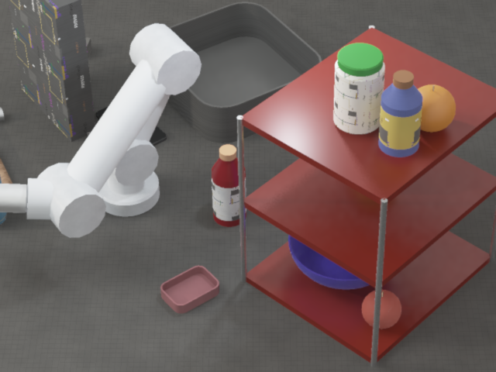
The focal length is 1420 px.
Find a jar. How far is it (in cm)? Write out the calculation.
Pixel: (358, 88)
Endpoints: (357, 134), (360, 43)
Size in pixels = sqrt((360 - 357)^2 + (134 - 43)^2) = 91 px
Actual size: about 14.1 cm
Distance = focal length * actual size / size in pixels = 1420 * 14.1 / 91 = 220.0 cm
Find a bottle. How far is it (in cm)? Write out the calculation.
Pixel: (401, 116)
Endpoints: (381, 112), (421, 115)
Size in pixels = sqrt((421 - 381)^2 + (115 - 112)^2) = 40 px
Actual size: about 6.0 cm
Distance = focal length * actual size / size in pixels = 1420 * 6.0 / 40 = 213.0 cm
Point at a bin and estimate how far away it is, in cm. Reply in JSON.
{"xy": [237, 66], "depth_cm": 292.4}
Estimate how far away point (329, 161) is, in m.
2.14
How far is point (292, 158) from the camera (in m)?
2.71
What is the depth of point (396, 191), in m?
2.09
